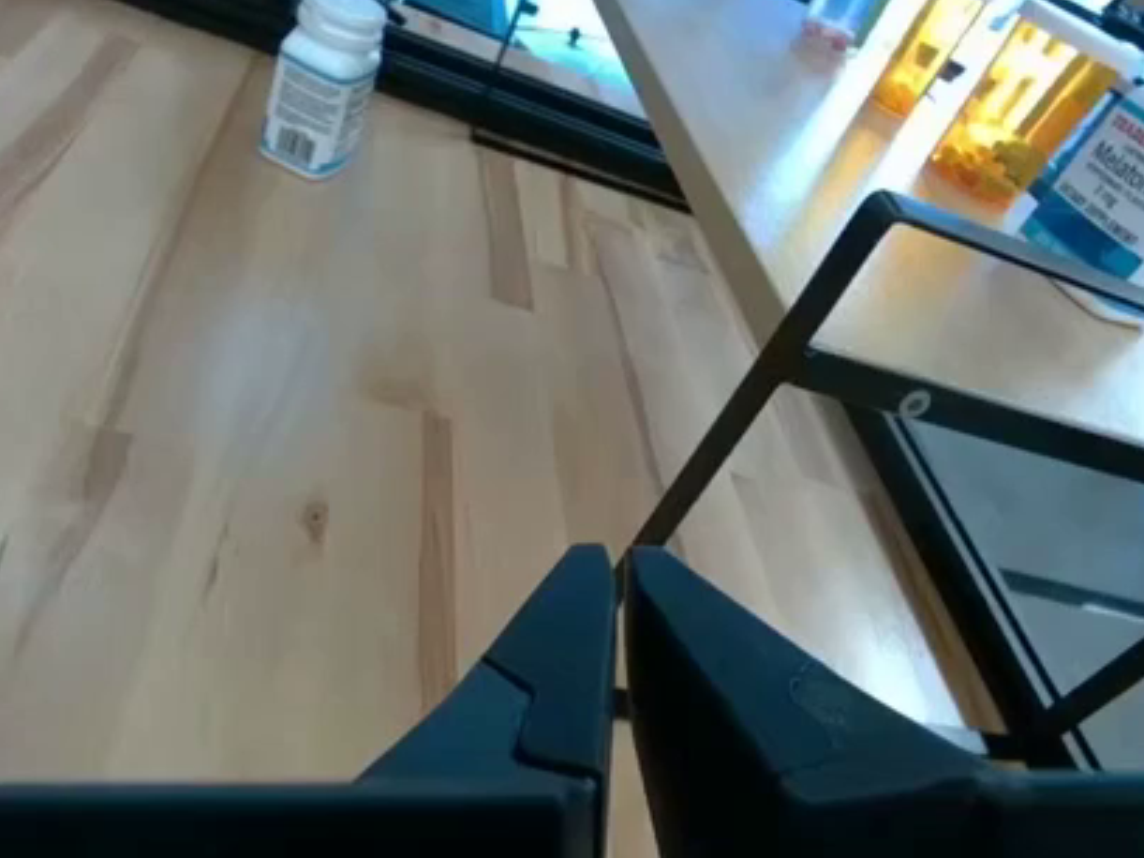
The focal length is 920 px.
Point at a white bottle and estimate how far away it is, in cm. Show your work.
Pixel: (324, 68)
Edges: (277, 69), (370, 92)
Size in the image = √((370 − 277)² + (92 − 69)²) = 96 px
Physical size ≈ 4.4 cm
Distance = focal length × physical size ÷ size in the image = 920 × 4.4 ÷ 96 = 42.2 cm
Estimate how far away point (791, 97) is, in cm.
35.4
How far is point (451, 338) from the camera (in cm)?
40.5
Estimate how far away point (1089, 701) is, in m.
0.326
